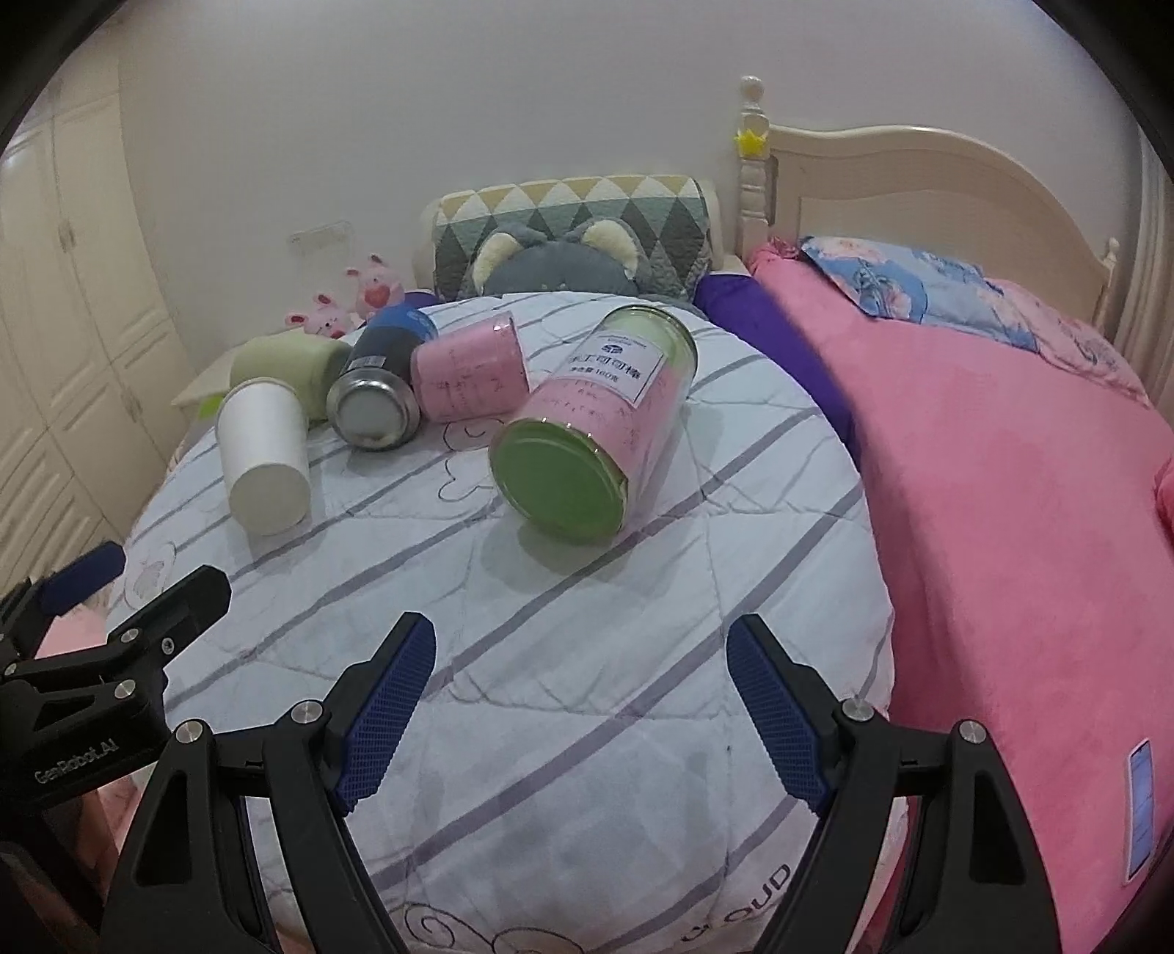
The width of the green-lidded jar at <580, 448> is 6 cm.
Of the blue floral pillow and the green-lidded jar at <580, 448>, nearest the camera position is the green-lidded jar.
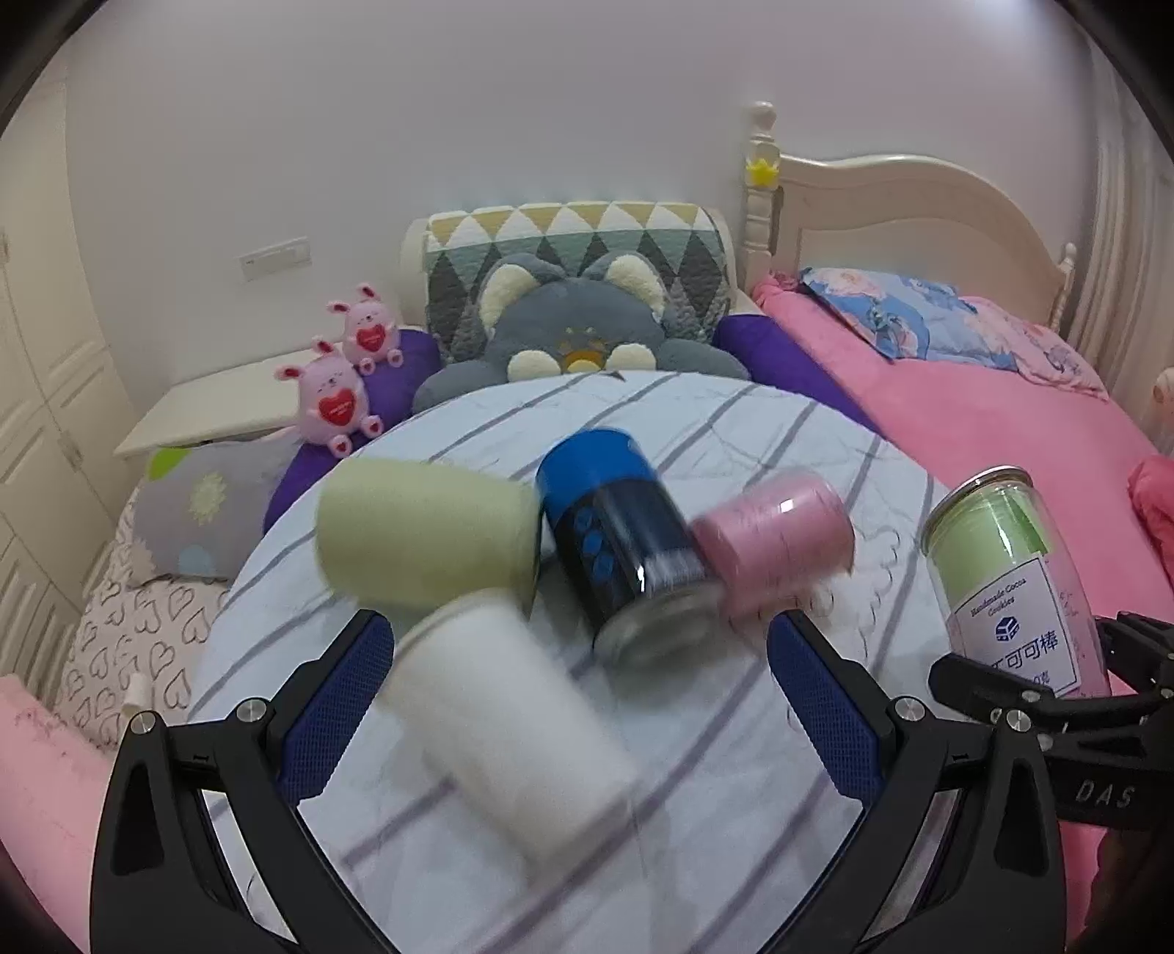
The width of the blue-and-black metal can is 6 cm.
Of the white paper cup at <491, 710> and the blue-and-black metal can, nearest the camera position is the white paper cup.
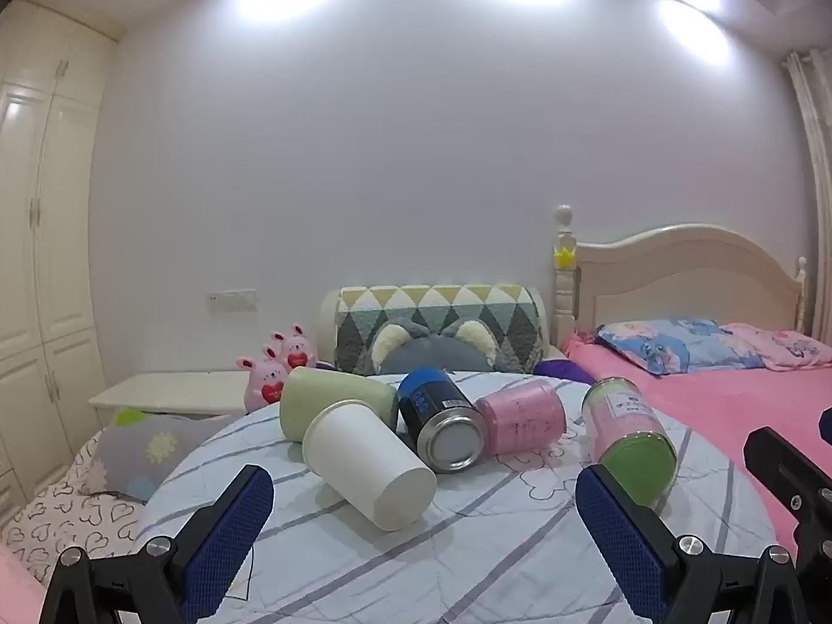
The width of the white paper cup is 6 cm.
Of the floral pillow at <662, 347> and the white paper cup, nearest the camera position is the white paper cup.
